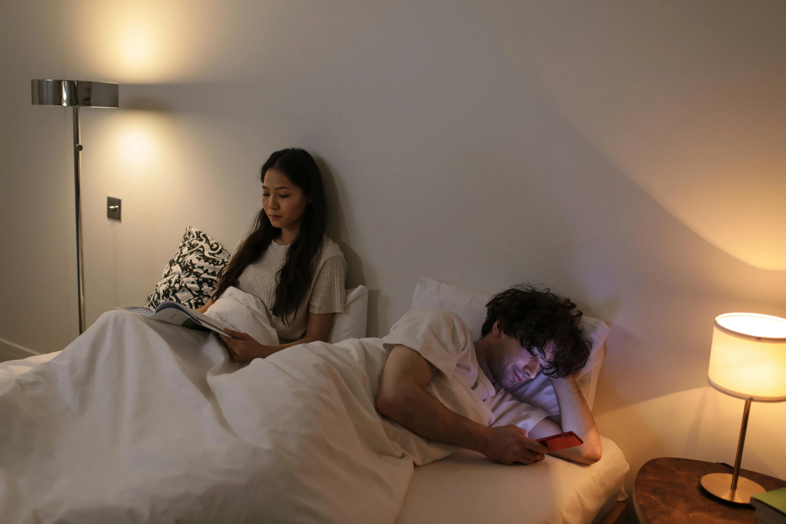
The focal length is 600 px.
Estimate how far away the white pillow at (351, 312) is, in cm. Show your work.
Edges: (360, 285), (346, 339)
Physical size ≈ 20.6 cm
Apparent size = sqrt((360 - 346)^2 + (339 - 285)^2) = 56 px
Depth = focal length * physical size / apparent size = 600 * 20.6 / 56 = 220.7 cm
